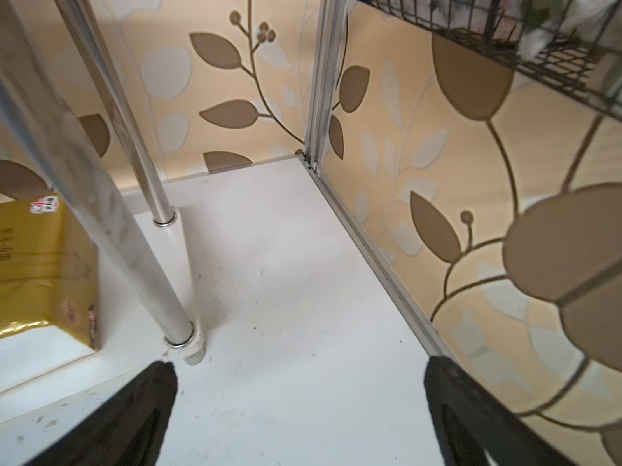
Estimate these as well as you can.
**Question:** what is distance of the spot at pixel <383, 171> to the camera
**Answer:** I'd estimate 43.0 cm.

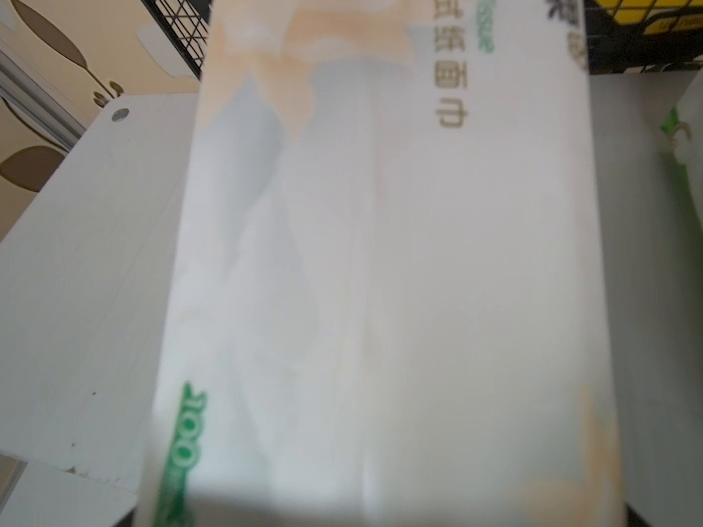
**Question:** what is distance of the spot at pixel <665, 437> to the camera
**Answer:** I'd estimate 9.3 cm.

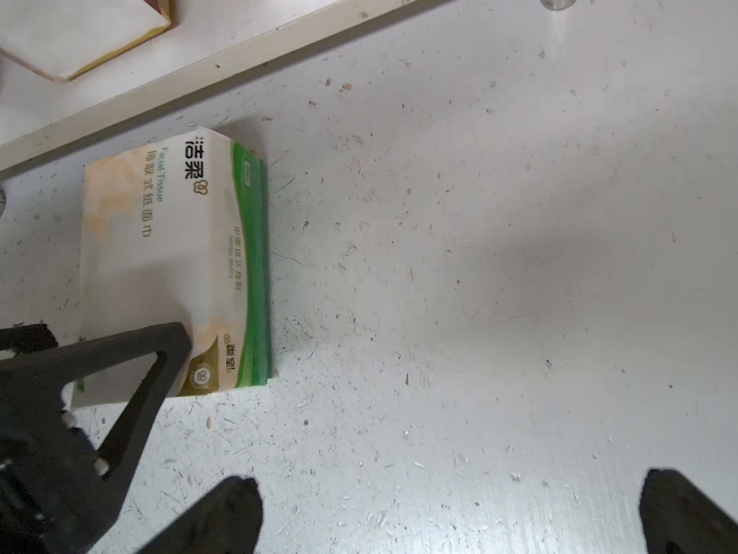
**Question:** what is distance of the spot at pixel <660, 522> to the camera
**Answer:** I'd estimate 7.5 cm.

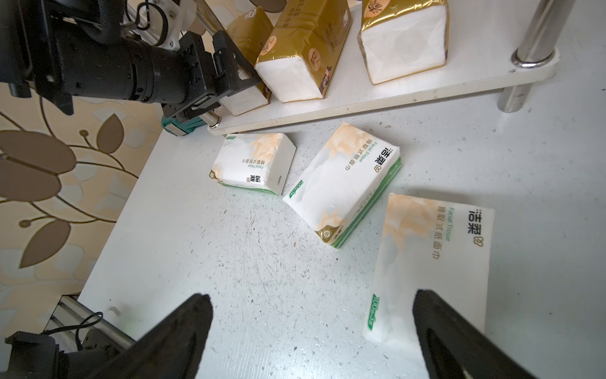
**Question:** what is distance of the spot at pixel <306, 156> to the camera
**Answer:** I'd estimate 37.6 cm.

